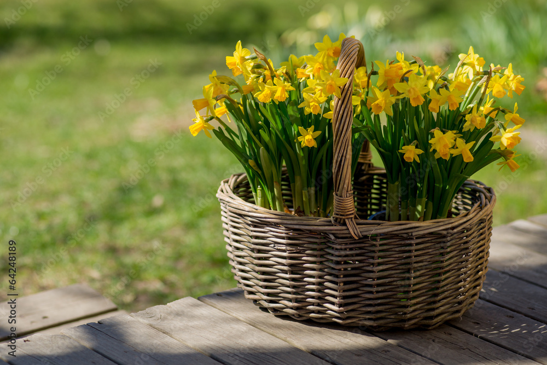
Q1. Can you estimate how far the wicker basket at (357, 246) is from the basket rim at (326, 222)? Use a full sentence.
A1. The real-world distance between the basket rim at (326, 222) and the wicker basket at (357, 246) is approximately 5.6 cm.

Q2. The braided handle wrapping at (344, 138) is how far from the surface at (268, 88)? Use a full sentence.
A2. distance from the surface at (268, 88) to the braided handle wrapping at (344, 138) is roughly 13.2 cm

Q3. Give me the direct distance from the surface at (328, 245) to the surface at (441, 271). Use a full sentence.
A3. The 3D distance between the surface at (328, 245) and the surface at (441, 271) comes to 17.1 cm.

Q4. Estimate depth: the braided handle wrapping at (344, 138). Use a full sentence.
A4. Seen from the camera, the braided handle wrapping at (344, 138) lies at a depth of 111.8 cm.

Q5. I want to know how far the surface at (328, 245) is from the camera. Use a full sentence.
A5. The surface at (328, 245) is at a depth of 115.5 cm.

Q6. Along the viewing direction, how far away is the basket rim at (326, 222)? Use a full sentence.
A6. From where the picture was taken, the basket rim at (326, 222) is about 114.6 cm away.

